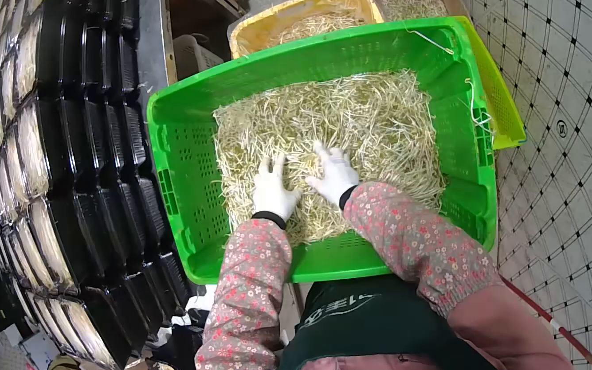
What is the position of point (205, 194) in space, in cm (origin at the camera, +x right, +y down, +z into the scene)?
(-20.1, 2.0, 58.6)

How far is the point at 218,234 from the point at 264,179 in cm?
18.0

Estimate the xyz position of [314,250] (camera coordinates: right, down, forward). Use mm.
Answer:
(38, 135, 550)

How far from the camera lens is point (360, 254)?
1.642 ft

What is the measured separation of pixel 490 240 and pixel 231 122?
0.605 meters

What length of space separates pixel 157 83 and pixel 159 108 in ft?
0.409

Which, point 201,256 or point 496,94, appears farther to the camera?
point 496,94

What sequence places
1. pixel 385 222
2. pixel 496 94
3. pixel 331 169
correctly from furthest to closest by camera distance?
pixel 496 94
pixel 331 169
pixel 385 222

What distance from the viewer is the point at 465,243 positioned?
0.273 metres

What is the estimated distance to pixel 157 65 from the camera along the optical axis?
1.784 ft

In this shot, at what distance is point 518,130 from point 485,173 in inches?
26.07

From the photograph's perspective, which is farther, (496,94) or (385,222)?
(496,94)

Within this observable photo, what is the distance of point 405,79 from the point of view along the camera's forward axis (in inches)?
23.07

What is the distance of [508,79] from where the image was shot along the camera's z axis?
2.567ft

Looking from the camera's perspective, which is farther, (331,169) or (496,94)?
(496,94)

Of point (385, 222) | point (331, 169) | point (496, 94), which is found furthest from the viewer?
point (496, 94)

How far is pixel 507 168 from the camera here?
1.017 metres

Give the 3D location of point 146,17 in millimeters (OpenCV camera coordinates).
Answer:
(-386, -442, 532)

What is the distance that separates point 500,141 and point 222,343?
3.334ft

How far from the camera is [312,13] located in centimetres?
71.5

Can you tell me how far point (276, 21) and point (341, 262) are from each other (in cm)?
70.3

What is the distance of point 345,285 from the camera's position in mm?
485

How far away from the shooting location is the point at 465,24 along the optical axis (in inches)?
33.47
